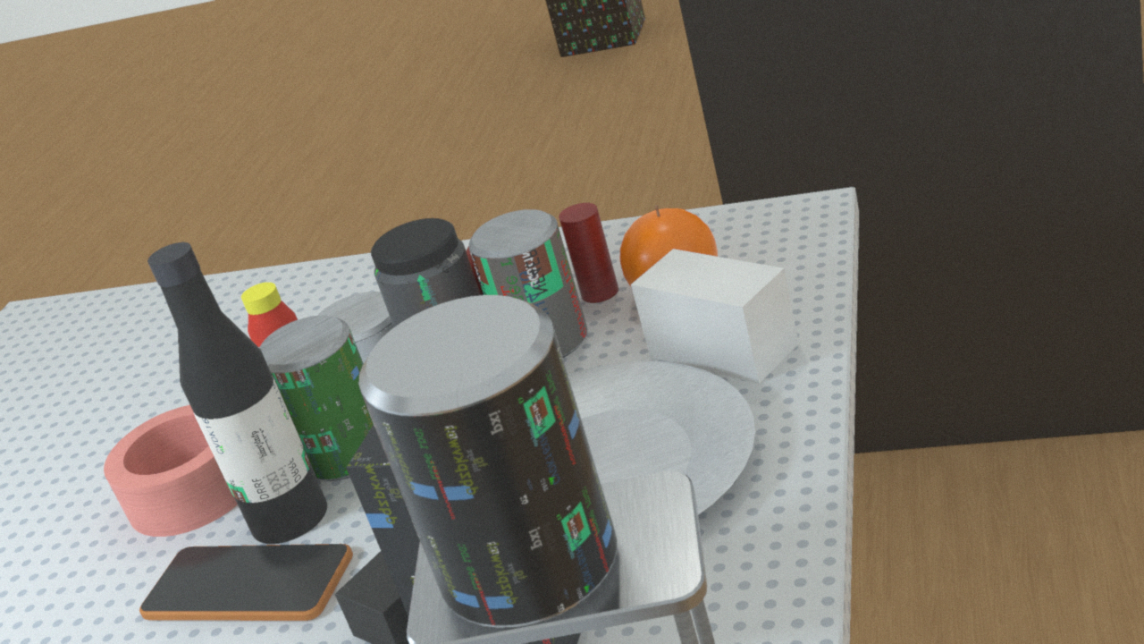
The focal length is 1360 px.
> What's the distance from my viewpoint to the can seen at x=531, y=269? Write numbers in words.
One hundred seven centimetres
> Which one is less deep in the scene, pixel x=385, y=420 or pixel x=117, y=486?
Pixel x=385, y=420
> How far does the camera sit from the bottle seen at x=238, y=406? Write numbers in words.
Ninety-four centimetres
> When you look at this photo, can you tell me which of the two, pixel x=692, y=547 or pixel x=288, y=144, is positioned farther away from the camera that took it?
Pixel x=288, y=144
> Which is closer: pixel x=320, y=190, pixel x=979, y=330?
Pixel x=979, y=330
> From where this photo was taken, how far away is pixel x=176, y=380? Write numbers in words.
One hundred twenty-five centimetres
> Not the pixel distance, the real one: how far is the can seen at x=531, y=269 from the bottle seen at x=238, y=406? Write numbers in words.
Twenty-six centimetres
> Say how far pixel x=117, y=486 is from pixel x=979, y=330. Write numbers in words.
One hundred thirty-nine centimetres
